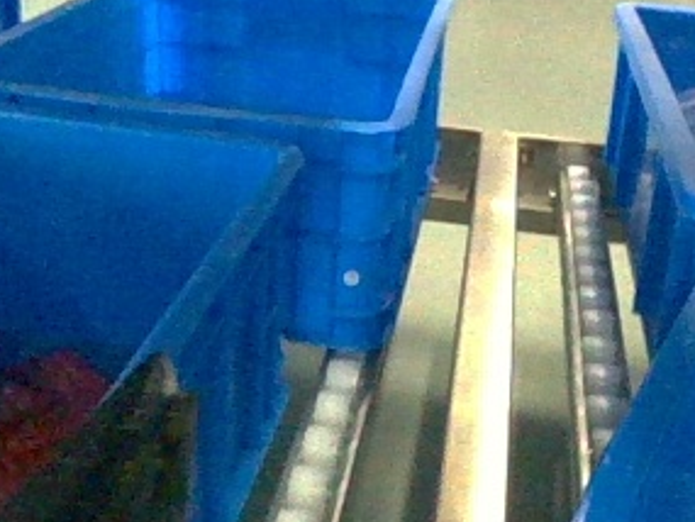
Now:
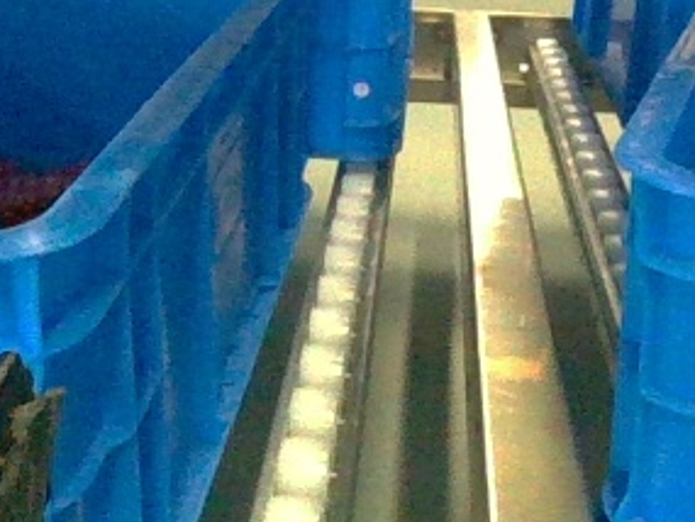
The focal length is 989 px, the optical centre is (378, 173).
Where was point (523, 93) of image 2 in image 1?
[548, 220]
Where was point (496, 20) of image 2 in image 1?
[526, 142]
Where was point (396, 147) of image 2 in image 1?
[389, 326]
